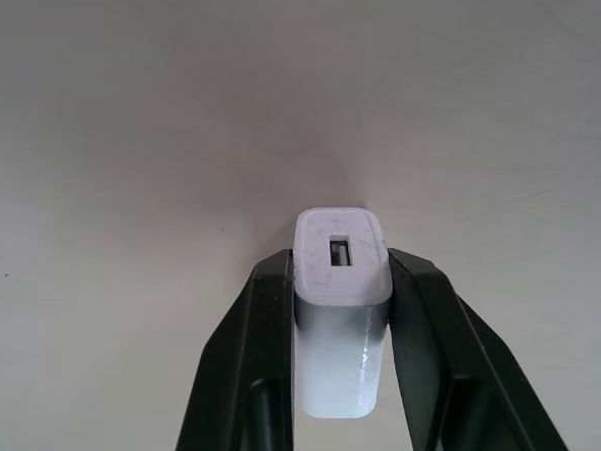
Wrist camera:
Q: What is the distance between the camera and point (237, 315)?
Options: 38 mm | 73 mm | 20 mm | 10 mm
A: 73 mm
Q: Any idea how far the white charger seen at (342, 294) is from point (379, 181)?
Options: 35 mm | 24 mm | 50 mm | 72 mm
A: 35 mm
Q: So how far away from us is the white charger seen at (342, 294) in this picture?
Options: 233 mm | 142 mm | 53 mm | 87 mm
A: 87 mm
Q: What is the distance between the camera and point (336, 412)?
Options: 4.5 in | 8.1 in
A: 4.5 in
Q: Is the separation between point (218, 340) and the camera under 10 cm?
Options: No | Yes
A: Yes
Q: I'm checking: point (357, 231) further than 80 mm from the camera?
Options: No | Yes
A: Yes
